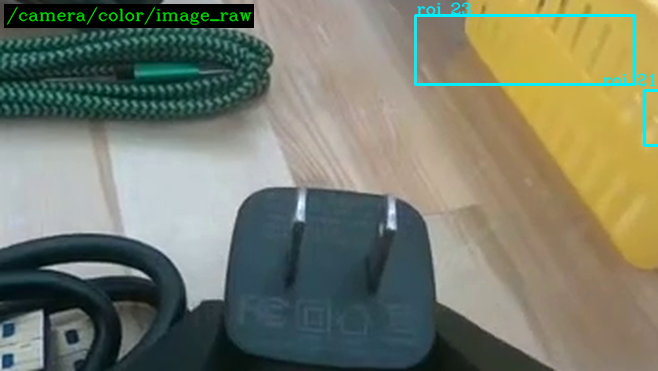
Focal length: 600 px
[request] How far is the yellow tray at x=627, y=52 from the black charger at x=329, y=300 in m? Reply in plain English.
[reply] The segment joining the yellow tray at x=627, y=52 and the black charger at x=329, y=300 has a length of 0.091 m.
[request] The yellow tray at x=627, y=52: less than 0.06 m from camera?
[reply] Nope.
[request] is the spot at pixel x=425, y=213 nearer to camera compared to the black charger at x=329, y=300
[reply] Nope.
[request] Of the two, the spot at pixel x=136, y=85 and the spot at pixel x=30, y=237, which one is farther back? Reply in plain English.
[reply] When the spot at pixel x=136, y=85 and the spot at pixel x=30, y=237 are compared by camera distance, the farther is the spot at pixel x=136, y=85.
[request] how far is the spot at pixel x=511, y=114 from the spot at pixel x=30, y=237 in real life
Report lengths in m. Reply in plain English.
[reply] The distance separating the spot at pixel x=30, y=237 and the spot at pixel x=511, y=114 is roughly 0.140 m.
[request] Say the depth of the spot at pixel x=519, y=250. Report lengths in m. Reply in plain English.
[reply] Measured from the camera, the spot at pixel x=519, y=250 is 0.156 m away.
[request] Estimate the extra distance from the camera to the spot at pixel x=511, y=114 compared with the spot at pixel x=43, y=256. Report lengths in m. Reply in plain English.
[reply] With the spot at pixel x=43, y=256 set to zero depth, the spot at pixel x=511, y=114 sits at 0.079 m.
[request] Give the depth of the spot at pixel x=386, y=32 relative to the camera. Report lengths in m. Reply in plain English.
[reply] From the lens, the spot at pixel x=386, y=32 is about 0.203 m away.
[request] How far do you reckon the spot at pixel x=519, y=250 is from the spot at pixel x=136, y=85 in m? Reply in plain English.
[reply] Measured in 3D, the distance from the spot at pixel x=519, y=250 to the spot at pixel x=136, y=85 is 0.108 m.
